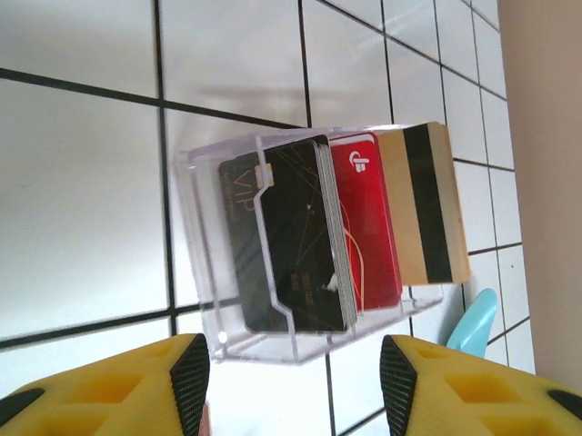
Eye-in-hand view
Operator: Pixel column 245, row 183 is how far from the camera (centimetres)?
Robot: ~17.5 centimetres.
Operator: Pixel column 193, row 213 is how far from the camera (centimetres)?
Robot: ~17.9 centimetres.
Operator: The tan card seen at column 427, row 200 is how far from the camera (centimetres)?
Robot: ~19.0 centimetres.
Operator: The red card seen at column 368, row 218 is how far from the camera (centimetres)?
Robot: ~18.0 centimetres.
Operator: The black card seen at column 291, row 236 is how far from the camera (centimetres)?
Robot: ~16.6 centimetres.
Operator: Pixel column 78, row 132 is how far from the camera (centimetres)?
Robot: ~14.9 centimetres.
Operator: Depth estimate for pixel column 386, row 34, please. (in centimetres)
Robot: ~31.1 centimetres.
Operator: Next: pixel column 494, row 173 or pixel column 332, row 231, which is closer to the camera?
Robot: Pixel column 332, row 231.
